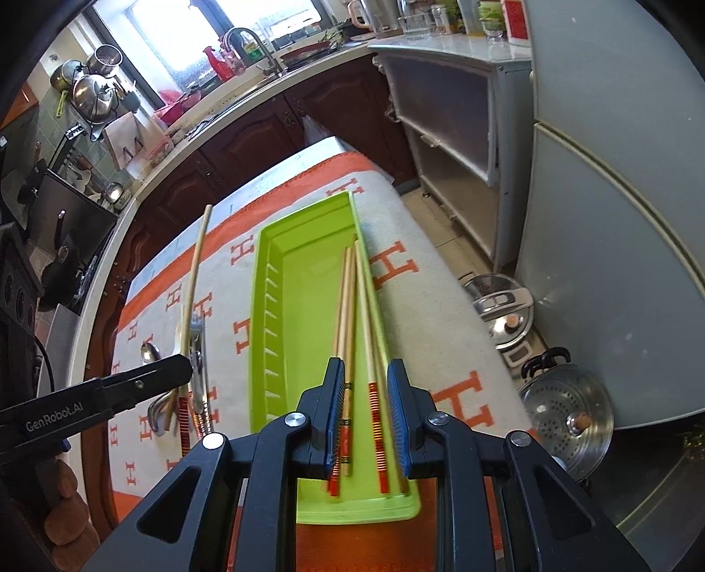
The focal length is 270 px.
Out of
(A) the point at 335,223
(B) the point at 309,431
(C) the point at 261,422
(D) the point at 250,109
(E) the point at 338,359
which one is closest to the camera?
(B) the point at 309,431

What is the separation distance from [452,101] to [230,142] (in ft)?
2.530

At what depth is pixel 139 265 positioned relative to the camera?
0.717 meters

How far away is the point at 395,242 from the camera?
279 millimetres

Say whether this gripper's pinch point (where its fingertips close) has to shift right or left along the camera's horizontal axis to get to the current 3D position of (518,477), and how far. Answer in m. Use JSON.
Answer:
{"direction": "right", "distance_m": 0.039}

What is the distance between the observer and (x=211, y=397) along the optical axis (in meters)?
0.267

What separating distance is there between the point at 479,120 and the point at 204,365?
683 mm

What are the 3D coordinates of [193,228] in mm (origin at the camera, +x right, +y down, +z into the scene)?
(-387, -168, 506)

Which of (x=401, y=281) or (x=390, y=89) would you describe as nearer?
(x=401, y=281)

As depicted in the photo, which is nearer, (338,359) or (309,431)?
(309,431)

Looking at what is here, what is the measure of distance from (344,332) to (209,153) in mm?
971

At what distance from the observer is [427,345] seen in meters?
0.218

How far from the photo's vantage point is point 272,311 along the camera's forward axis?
0.264 metres

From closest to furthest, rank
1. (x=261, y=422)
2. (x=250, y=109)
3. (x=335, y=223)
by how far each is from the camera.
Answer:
1. (x=261, y=422)
2. (x=335, y=223)
3. (x=250, y=109)

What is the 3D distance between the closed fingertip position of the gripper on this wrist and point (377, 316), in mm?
69

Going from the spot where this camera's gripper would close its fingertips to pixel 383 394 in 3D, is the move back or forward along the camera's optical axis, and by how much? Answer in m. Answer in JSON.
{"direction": "forward", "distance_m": 0.078}

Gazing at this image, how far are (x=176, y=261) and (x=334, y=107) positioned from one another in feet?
2.571

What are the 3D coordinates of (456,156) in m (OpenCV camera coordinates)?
(0.250, -0.398, 0.630)

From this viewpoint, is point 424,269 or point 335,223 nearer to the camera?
point 424,269

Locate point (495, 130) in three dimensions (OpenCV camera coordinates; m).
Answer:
(0.269, -0.356, 0.425)

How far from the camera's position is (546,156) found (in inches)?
13.98

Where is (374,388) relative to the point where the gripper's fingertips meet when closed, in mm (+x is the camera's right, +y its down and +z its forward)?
(7, 33, 80)

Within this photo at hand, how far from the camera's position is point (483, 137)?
48.2cm

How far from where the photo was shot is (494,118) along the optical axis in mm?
401

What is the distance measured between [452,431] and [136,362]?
54.6cm

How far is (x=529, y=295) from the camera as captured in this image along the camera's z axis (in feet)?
2.267

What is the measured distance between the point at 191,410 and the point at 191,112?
4.975 ft
